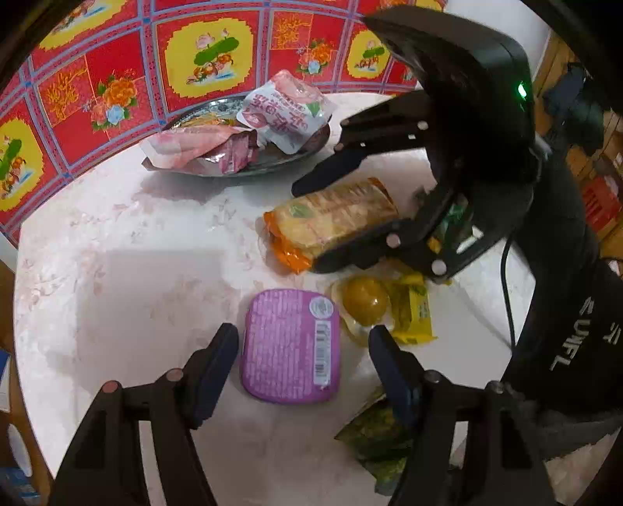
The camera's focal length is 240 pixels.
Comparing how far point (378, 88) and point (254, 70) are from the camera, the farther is point (378, 88).
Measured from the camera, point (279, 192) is 0.181 m away.
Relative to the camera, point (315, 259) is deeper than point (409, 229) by 0.027 m.
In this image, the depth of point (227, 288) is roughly 0.137 m.
